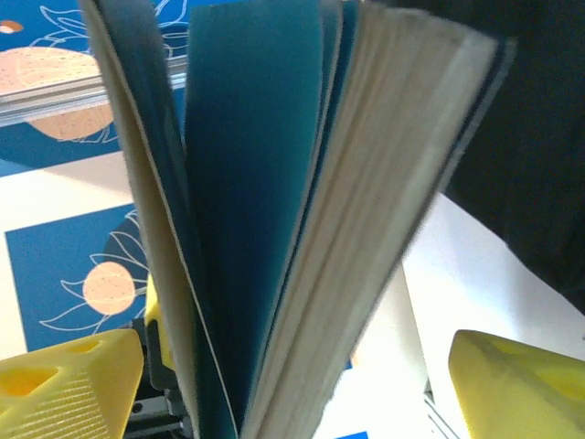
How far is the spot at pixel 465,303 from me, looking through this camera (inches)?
around 17.3 inches
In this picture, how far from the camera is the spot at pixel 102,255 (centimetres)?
around 69.7 centimetres
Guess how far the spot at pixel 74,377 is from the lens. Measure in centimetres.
around 6.8 centimetres
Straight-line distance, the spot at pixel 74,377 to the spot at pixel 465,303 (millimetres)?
around 459 millimetres
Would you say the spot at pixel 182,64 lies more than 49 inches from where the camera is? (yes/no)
no
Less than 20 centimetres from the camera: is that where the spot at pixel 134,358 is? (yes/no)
yes
